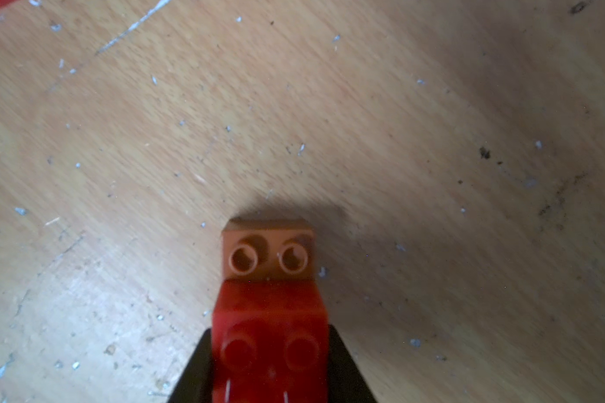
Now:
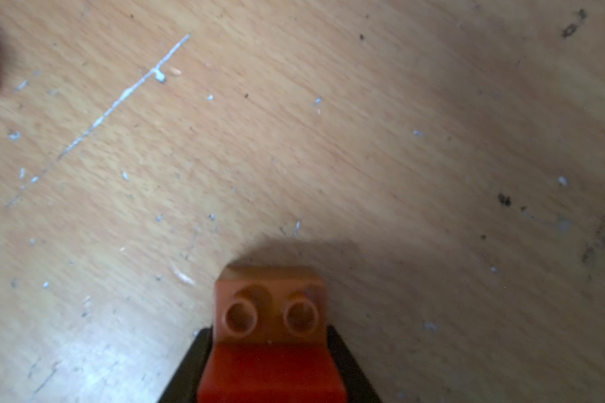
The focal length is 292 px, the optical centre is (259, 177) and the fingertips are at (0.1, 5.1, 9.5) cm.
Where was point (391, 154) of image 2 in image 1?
[394, 97]
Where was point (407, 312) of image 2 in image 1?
[383, 234]
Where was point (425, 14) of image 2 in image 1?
out of view
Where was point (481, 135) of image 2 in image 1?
[477, 92]
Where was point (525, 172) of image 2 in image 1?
[508, 132]
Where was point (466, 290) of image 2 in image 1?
[436, 224]
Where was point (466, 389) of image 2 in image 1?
[420, 301]
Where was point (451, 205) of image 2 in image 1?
[438, 150]
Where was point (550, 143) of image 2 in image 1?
[535, 109]
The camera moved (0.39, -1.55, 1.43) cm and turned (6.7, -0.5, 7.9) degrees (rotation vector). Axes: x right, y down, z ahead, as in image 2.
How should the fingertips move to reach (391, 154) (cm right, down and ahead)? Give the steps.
Match in image 1: (394, 97)
Lens distortion: small, but non-square pixels can throw off triangulation
Depth by eye ≈ 10.5 cm
Right of the camera = (x - centre x) × depth / focal length = (391 - 259) × 10.5 / 292 = 4.7 cm
Down from the camera = (y - centre y) × depth / focal length = (154 - 177) × 10.5 / 292 = -0.8 cm
Offset = (right, down, depth) - fingertips = (4.7, -0.8, 10.5) - (0.1, 5.1, 9.5) = (4.6, -5.9, 1.0) cm
Between the fingers? no
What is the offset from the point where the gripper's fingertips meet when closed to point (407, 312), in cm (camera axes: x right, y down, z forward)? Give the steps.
Match in image 1: (383, 234)
Lens distortion: small
With the camera's turn undone = (383, 234) rotated by (-6.7, 0.5, -7.9) degrees = (399, 252)
Disparity in y = 252 - 312 = -60 px
Pixels from centre = 252 - 177 = 75 px
Depth = (focal length × move down - pixels from centre × move ahead) / disparity = (292 × (-1.55) - 75 × 1.43) / (-60) = (-452.6 - 107.25) / (-60) = -559.85 / (-60) = 9.3 cm
Right of the camera ≈ 4.7 cm
Down from the camera ≈ 4.1 cm
Offset = (right, down, depth) - fingertips = (4.7, 4.1, 9.3) - (0.1, 5.1, 9.5) = (4.6, -1.0, -0.2) cm
Between the fingers? maybe
